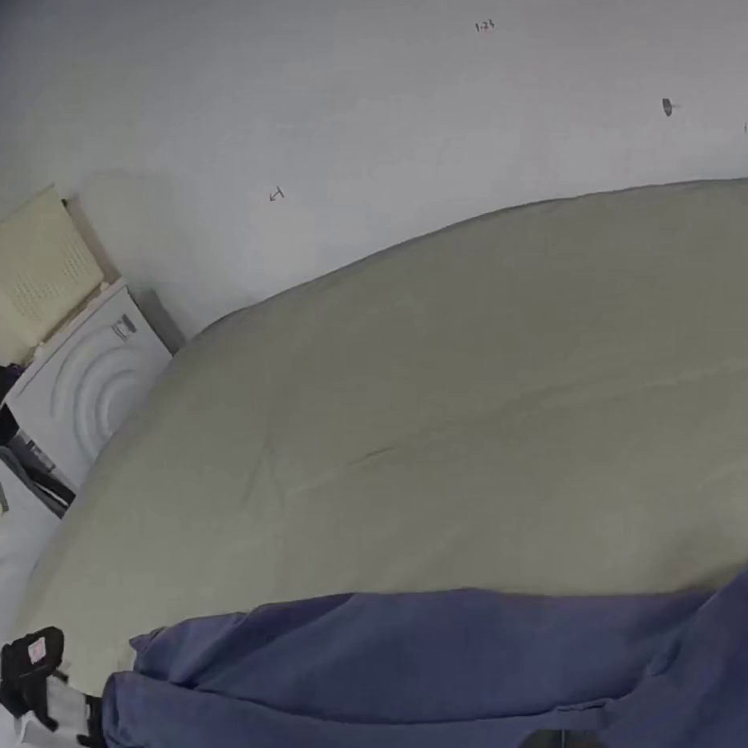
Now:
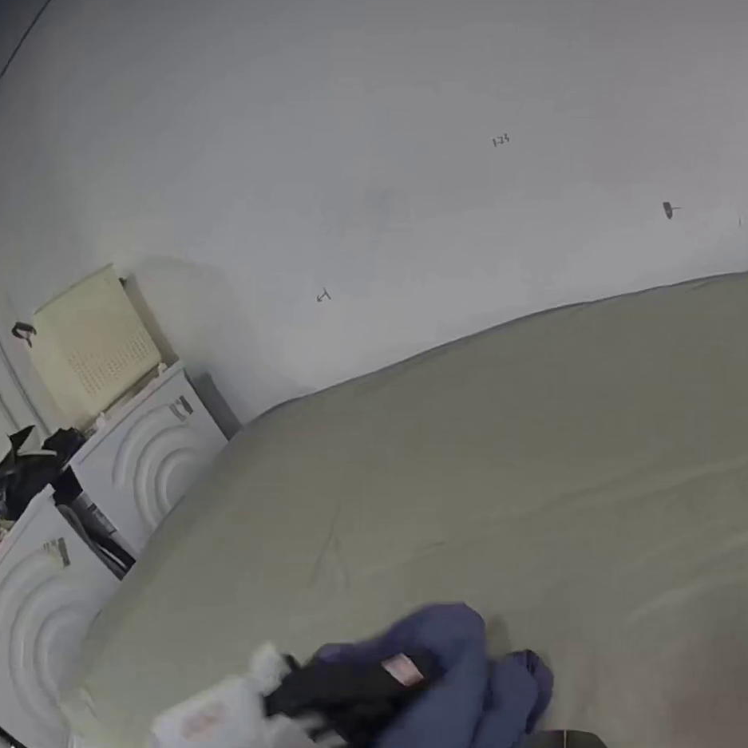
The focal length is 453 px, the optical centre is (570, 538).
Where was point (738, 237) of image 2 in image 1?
[741, 143]
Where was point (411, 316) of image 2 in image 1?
[372, 213]
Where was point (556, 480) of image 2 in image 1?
[535, 373]
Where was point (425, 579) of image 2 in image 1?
[370, 494]
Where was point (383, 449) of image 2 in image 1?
[331, 348]
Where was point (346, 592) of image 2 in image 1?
[277, 514]
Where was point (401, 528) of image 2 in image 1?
[344, 434]
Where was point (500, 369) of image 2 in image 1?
[469, 260]
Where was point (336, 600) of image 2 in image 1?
[266, 524]
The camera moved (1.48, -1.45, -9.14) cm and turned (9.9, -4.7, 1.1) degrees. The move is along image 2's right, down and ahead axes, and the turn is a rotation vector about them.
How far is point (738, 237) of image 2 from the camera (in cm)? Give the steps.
In image 1: (741, 143)
Lens distortion: too large to triangulate
Depth by eye ~ 92.2 cm
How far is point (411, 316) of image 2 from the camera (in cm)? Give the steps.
In image 1: (372, 213)
Lens distortion: too large to triangulate
Depth by eye ~ 112.9 cm
